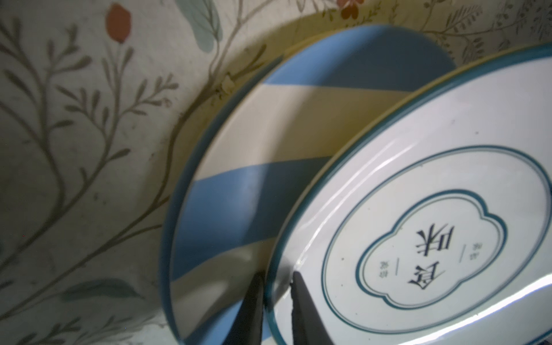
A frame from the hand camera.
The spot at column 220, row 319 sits 8.8 cm from the camera.
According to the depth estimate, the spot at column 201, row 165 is 6.6 cm from the camera.
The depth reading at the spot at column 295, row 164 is 8.7 cm.
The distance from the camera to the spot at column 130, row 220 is 7.6 cm.
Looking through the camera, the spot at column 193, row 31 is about 6.8 cm away.
